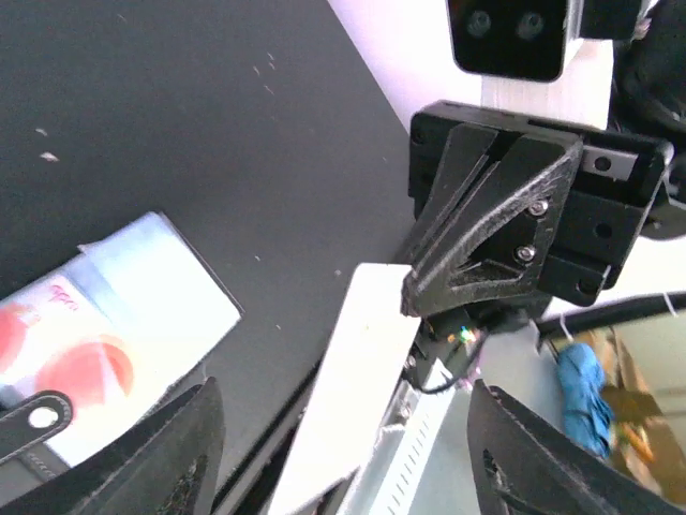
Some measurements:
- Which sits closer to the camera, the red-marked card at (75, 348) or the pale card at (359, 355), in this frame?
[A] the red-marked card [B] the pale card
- [B]
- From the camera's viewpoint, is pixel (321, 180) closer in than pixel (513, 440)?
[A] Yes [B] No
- [B]
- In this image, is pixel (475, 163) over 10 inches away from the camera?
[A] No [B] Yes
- [A]
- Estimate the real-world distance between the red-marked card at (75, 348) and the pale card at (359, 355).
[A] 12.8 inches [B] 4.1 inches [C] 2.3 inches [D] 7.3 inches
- [D]
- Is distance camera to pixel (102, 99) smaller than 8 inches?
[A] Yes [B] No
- [B]
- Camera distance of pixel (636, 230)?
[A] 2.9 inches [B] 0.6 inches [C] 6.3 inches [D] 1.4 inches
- [C]
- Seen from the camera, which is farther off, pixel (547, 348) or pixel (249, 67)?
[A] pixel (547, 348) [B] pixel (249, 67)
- [A]
